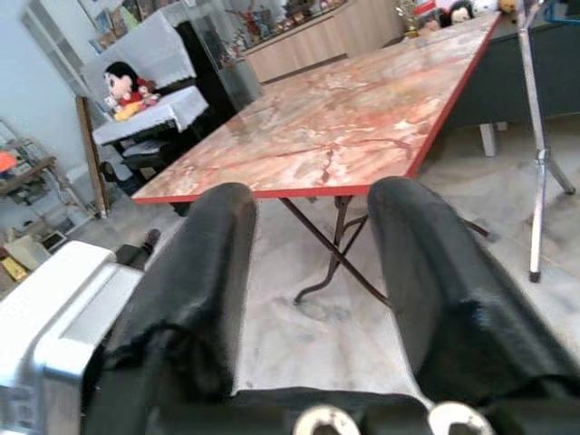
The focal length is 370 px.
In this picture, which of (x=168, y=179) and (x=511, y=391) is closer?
(x=511, y=391)

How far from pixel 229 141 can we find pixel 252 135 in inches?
3.46

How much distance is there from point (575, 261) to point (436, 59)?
0.713 meters

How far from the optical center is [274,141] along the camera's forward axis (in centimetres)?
95.8

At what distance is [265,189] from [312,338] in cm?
69.8

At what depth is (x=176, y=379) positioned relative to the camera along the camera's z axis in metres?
0.078

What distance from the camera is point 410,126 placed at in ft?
2.305

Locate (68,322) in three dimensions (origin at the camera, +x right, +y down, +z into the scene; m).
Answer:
(-0.067, 0.033, 0.110)

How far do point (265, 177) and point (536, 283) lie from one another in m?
0.861

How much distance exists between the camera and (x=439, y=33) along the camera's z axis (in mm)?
1147

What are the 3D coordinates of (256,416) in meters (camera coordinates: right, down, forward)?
(-0.006, 0.034, 0.061)

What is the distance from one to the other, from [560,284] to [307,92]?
94.3 centimetres

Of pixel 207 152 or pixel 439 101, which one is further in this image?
pixel 207 152

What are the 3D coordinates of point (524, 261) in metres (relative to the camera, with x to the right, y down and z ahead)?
(0.728, 0.152, 1.134)

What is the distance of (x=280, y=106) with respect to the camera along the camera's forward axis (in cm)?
121.6

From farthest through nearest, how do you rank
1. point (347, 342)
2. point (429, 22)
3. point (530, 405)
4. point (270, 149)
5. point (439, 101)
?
point (429, 22) > point (347, 342) > point (270, 149) > point (439, 101) > point (530, 405)

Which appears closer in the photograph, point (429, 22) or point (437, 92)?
point (437, 92)

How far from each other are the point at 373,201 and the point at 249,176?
0.745 metres

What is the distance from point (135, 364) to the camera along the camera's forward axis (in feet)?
0.253

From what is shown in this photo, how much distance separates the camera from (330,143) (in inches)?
31.30

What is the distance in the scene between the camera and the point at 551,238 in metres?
1.157

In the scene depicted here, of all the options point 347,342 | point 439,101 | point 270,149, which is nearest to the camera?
point 439,101

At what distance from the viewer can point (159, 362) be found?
7.7 centimetres
